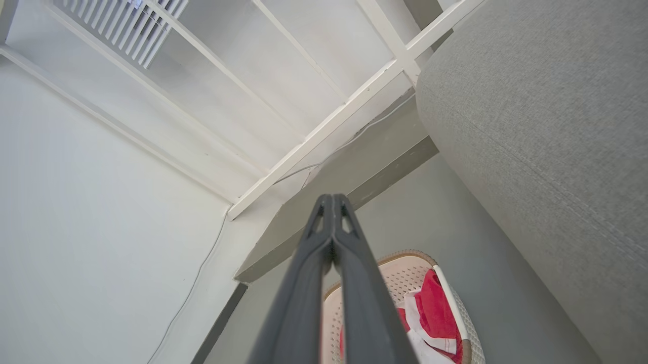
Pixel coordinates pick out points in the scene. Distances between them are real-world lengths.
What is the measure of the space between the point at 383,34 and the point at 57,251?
3.852ft

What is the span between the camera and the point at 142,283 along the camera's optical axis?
854 mm

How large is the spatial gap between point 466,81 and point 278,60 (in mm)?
792

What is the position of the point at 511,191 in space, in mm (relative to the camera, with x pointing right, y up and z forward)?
(181, -11, 237)

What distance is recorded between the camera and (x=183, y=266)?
36.62 inches

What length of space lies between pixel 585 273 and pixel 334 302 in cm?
43.0

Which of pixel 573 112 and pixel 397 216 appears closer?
pixel 573 112

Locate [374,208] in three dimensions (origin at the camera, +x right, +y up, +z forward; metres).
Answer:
(0.160, -0.089, 0.790)

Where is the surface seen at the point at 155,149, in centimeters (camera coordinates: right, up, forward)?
(-58.9, 10.8, 85.2)

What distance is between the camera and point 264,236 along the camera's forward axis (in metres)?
1.079

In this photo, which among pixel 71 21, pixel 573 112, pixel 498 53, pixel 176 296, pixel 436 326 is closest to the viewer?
pixel 573 112

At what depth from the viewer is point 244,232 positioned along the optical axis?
3.488ft

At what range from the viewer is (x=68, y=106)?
0.741m

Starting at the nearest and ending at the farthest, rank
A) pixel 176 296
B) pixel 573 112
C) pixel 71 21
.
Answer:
pixel 573 112
pixel 71 21
pixel 176 296

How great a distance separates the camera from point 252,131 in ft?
3.493

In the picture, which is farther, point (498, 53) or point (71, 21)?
point (71, 21)

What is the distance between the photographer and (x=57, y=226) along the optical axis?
2.381ft

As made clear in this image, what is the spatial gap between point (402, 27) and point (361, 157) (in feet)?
1.669

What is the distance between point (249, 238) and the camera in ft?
3.542

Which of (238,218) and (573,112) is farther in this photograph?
(238,218)

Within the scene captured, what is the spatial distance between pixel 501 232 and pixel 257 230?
89.9cm

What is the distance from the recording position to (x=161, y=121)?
88.6 centimetres

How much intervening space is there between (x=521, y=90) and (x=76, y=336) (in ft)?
4.116
